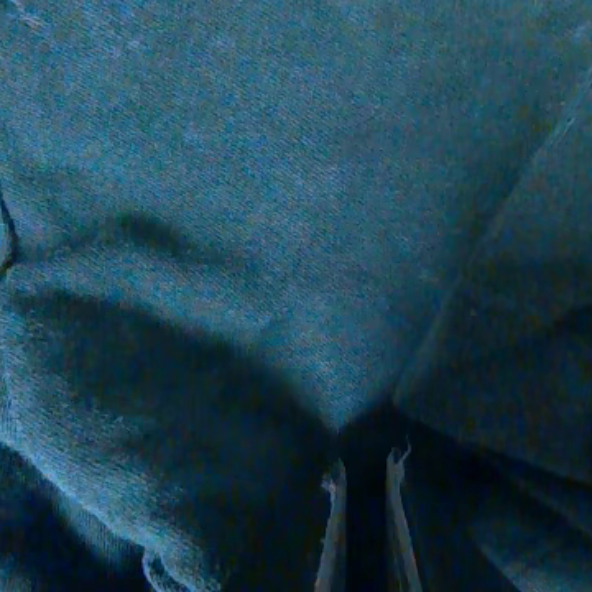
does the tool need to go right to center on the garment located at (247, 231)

no

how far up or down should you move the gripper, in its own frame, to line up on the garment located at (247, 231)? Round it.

up by 4 centimeters

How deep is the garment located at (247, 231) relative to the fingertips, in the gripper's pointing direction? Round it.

about 2 centimeters

